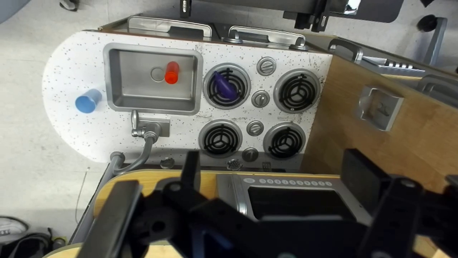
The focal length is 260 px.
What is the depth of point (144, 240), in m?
0.10
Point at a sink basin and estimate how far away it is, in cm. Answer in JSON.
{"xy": [140, 91], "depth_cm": 76.8}
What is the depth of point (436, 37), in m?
1.20
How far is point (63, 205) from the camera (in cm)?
153.8
